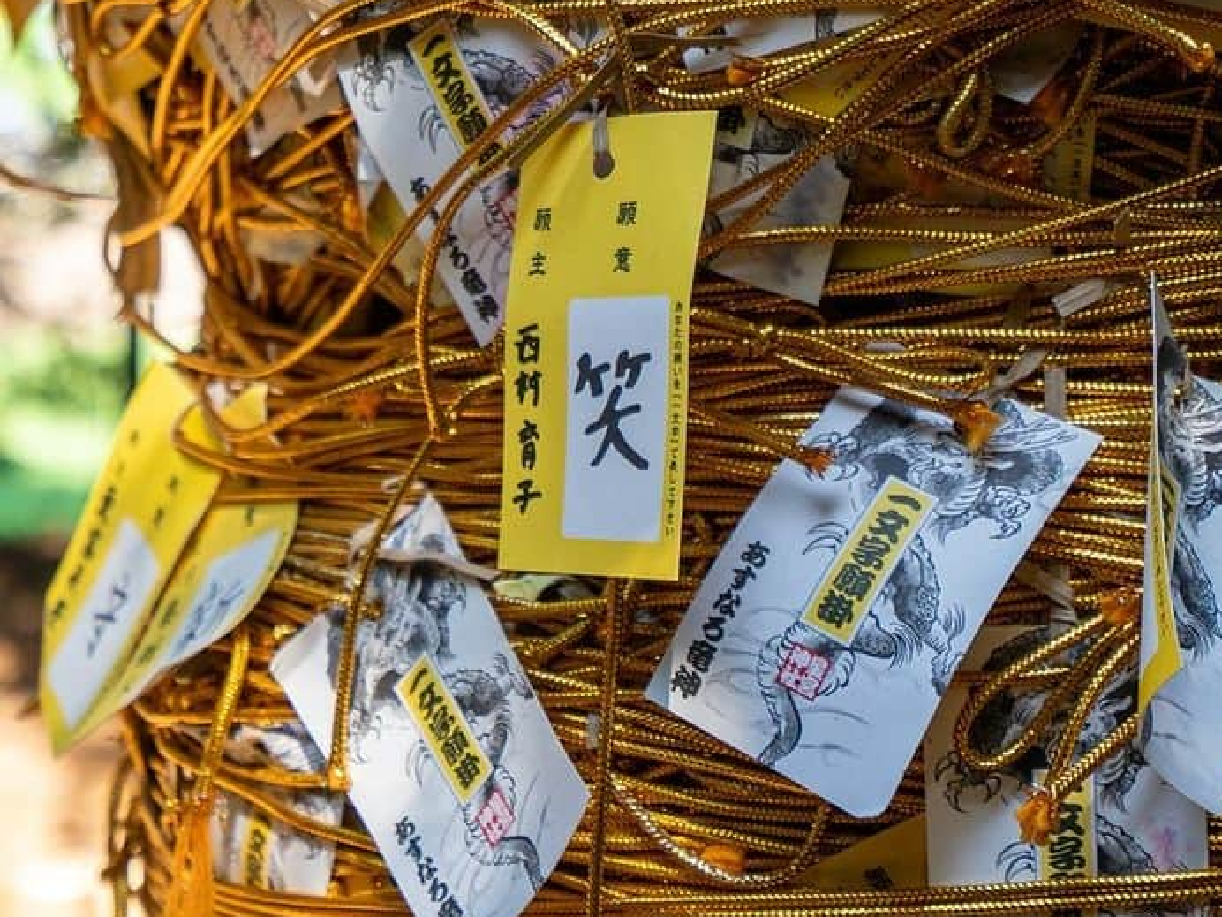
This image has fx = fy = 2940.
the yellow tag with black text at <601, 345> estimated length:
0.090 m.
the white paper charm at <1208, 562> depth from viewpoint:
0.573 m.
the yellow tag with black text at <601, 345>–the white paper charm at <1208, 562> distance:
0.126 m.
